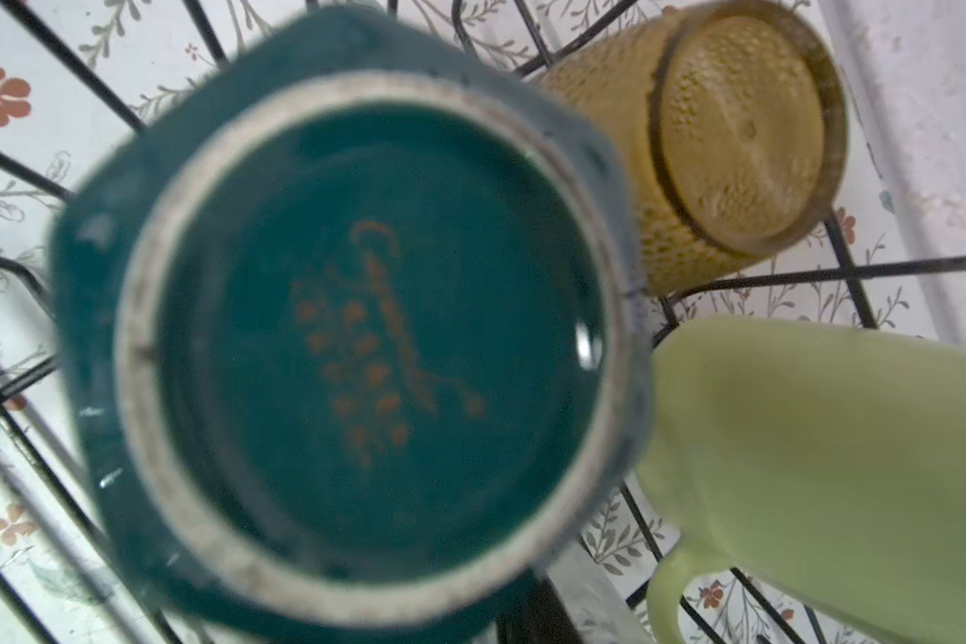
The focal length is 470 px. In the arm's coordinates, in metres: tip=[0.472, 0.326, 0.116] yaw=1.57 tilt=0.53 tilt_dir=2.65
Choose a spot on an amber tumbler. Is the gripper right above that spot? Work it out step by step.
Amber tumbler: pixel (727, 138)
Going straight down, the gripper lands at: (372, 433)
Gap right in the image ≈ 0.058 m
Gap up in the image ≈ 0.081 m
Image right, in the arm's axes = (cos(yaw), sin(yaw)) = (cos(1.57), sin(1.57)) = (0.001, 1.000)
Image up, in the arm's axes = (-sin(yaw), cos(yaw)) = (-1.000, 0.001)
Move = gap right × image right + gap up × image up = 0.058 × (0.001, 1.000) + 0.081 × (-1.000, 0.001) = (-0.081, 0.058) m
Target = tip + move = (0.472, 0.326) + (-0.081, 0.058) = (0.391, 0.384) m
Length of the move = √((-0.081)² + 0.058²) = 0.100 m
Lined up (within 0.02 m)? 0.100 ≥ 0.02, so no
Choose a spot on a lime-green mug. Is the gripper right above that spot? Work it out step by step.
Lime-green mug: pixel (857, 467)
Going straight down, the gripper lands at: (372, 433)
Gap right in the image ≈ 0.104 m
Gap up in the image ≈ 0.013 m, after correcting for the viewing angle (in raw pixels, the point is below the landing spot)
Image right, in the arm's axes = (cos(yaw), sin(yaw)) = (cos(1.57), sin(1.57)) = (0.001, 1.000)
Image up, in the arm's axes = (-sin(yaw), cos(yaw)) = (-1.000, 0.001)
Move = gap right × image right + gap up × image up = 0.104 × (0.001, 1.000) + 0.013 × (-1.000, 0.001) = (-0.013, 0.104) m
Target = tip + move = (0.472, 0.326) + (-0.013, 0.104) = (0.459, 0.430) m
Length of the move = √((-0.013)² + 0.104²) = 0.105 m
Lined up (within 0.02 m)? 0.105 ≥ 0.02, so no
